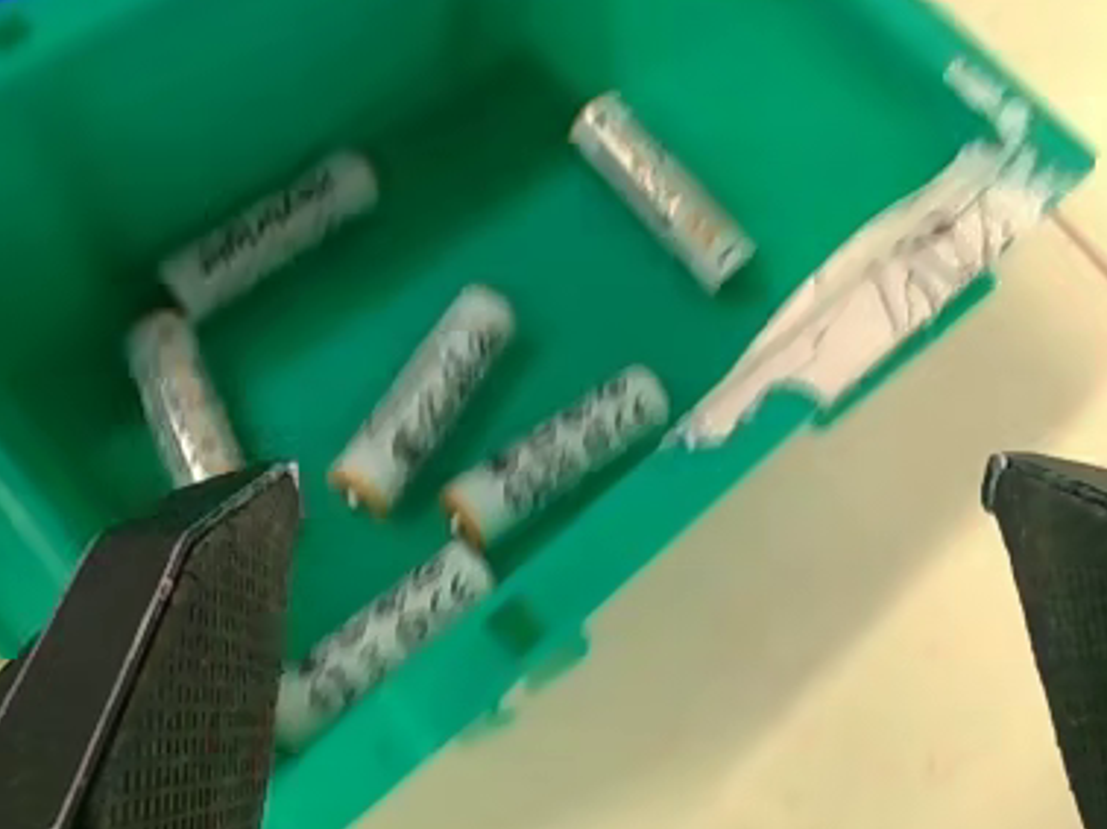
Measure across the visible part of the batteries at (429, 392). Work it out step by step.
Real size ≈ 5.2 cm
Endpoints: (352, 501), (499, 297)
Size in pixels = √((499 − 352)² + (501 − 297)²) = 251 px
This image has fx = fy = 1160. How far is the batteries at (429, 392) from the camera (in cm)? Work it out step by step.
Distance = focal length × real size / size in pixels = 1160 × 5.2 / 251 = 24.0 cm
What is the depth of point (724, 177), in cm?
24.5
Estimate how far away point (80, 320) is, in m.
0.223
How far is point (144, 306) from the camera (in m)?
0.238
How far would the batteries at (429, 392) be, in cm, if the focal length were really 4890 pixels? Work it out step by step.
Distance = focal length × real size / size in pixels = 4890 × 5.2 / 251 = 101.3 cm
